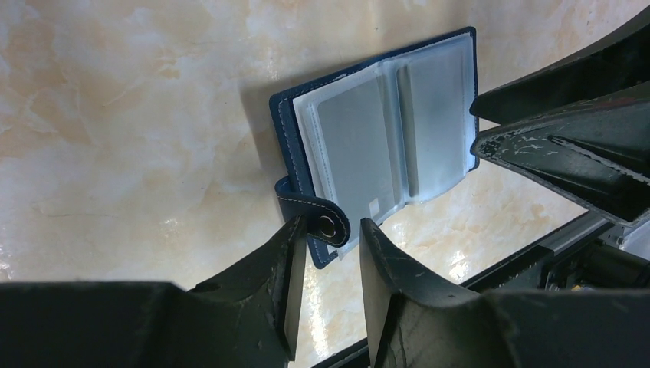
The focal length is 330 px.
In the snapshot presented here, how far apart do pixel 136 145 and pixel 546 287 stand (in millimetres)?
460

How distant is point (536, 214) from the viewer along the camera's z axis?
1.157ft

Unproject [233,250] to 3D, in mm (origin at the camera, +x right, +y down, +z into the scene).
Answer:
(-54, 37, 183)

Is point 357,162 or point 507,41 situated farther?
point 507,41

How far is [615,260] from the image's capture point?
1.350 feet

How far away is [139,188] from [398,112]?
14.4 centimetres

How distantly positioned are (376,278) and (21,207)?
14.1 cm

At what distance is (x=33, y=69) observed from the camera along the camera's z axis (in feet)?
0.389

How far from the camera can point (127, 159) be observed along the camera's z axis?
0.142 meters

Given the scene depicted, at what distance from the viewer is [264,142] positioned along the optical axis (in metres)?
0.172

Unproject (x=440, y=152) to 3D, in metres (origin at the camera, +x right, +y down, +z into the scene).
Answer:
(0.074, -0.021, 0.223)

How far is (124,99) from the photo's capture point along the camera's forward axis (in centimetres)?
13.5

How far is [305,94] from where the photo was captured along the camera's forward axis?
15.6cm

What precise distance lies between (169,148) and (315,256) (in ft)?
0.316

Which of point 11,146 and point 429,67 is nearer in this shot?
point 11,146

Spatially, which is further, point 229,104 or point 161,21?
point 229,104

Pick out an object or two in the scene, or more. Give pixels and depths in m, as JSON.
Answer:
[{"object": "pale grey credit card", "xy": [349, 146], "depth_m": 0.179}]

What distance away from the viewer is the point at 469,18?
0.216m
